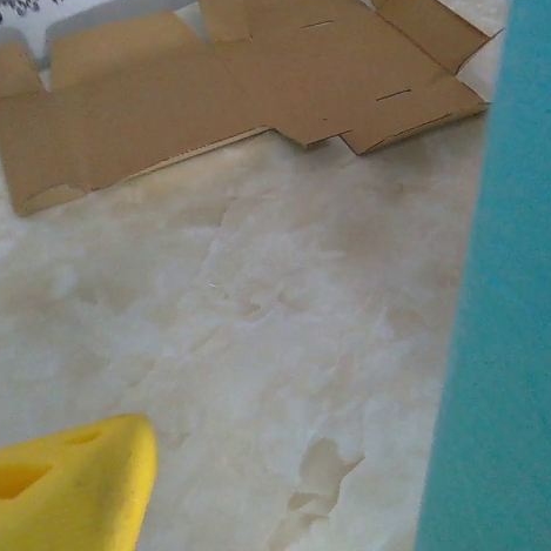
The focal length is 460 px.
Q: how far the brown cardboard located at (301, 62) from gripper fingers
A: approximately 43.5 cm
